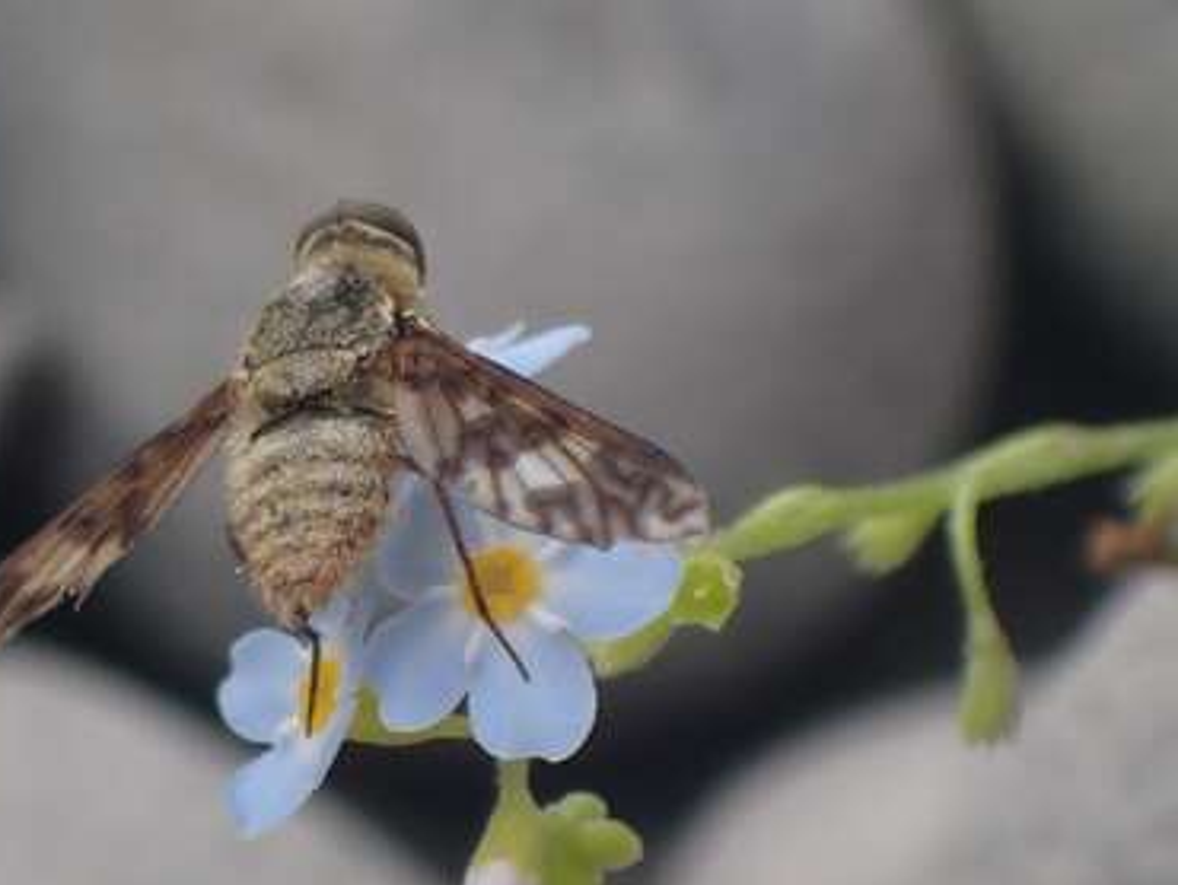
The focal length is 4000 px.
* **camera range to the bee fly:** 4.0 inches.
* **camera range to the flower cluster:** 3.8 inches.
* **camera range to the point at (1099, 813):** 5.9 inches.
